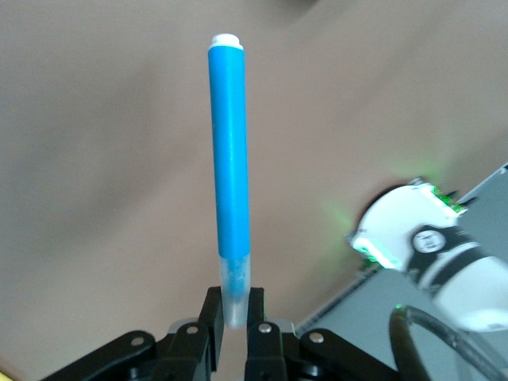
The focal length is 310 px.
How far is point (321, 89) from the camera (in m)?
0.383
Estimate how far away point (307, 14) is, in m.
0.322
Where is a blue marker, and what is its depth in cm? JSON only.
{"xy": [226, 63], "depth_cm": 11.5}
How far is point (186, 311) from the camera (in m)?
0.538
